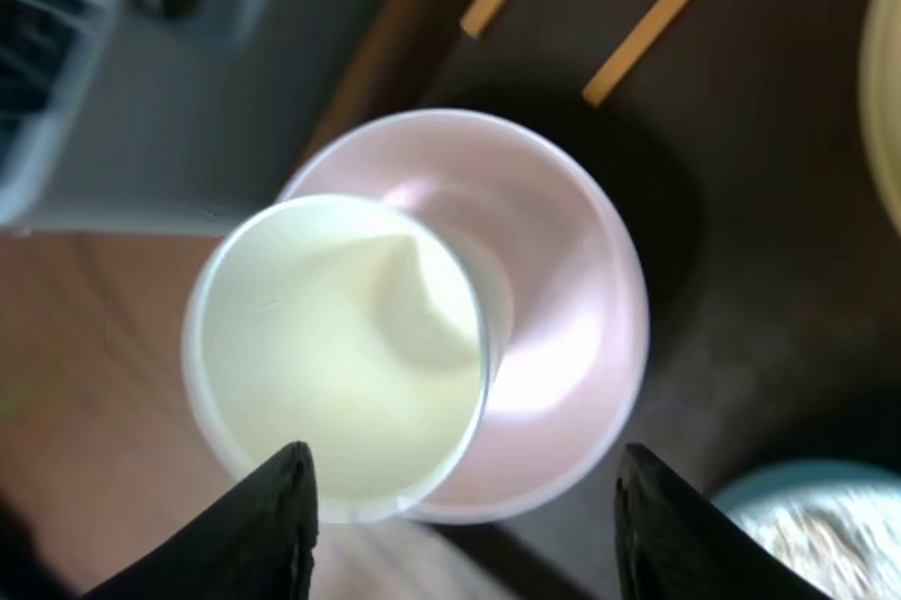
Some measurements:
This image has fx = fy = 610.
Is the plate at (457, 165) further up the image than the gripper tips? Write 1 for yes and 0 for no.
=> 1
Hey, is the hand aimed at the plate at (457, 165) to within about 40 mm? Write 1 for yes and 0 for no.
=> 1
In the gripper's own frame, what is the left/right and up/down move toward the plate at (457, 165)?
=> 1 mm left; 23 mm up
